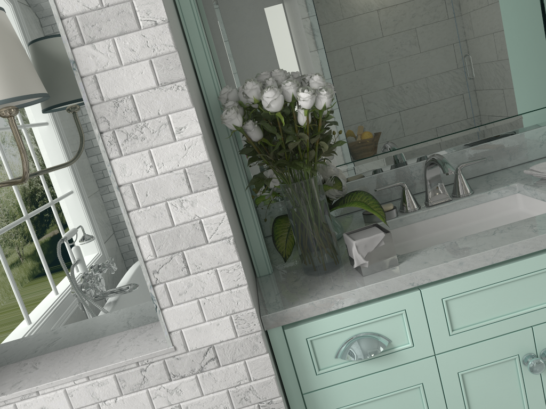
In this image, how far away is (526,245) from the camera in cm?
133

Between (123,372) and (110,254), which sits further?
(110,254)

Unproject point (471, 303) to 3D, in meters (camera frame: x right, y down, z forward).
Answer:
(0.57, 0.34, 1.37)

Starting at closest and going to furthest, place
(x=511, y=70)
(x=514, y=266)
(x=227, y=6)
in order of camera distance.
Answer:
(x=514, y=266), (x=227, y=6), (x=511, y=70)

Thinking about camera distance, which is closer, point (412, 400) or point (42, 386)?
point (42, 386)

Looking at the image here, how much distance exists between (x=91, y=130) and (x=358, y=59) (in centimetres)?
111

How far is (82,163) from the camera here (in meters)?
1.31

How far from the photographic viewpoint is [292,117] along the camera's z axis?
1467mm

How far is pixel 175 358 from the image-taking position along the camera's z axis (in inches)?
48.6

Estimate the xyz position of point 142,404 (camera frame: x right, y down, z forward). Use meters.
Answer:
(-0.35, 0.58, 1.25)

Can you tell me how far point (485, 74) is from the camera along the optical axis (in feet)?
6.48

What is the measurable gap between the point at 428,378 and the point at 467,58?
1.28m

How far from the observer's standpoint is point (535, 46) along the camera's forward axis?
6.46 ft

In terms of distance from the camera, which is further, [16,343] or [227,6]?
[227,6]

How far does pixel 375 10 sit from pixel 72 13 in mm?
1235

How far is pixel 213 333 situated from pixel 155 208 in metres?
0.36

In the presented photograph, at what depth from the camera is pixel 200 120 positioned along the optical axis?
47.1 inches

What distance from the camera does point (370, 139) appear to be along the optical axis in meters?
1.98

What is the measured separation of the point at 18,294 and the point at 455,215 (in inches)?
59.9

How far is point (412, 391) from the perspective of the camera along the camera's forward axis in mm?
1399

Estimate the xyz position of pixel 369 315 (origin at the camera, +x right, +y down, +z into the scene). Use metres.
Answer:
(0.27, 0.37, 1.34)

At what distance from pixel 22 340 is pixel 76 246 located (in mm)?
328

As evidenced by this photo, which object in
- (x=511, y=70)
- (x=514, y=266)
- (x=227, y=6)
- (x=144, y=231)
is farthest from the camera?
(x=511, y=70)
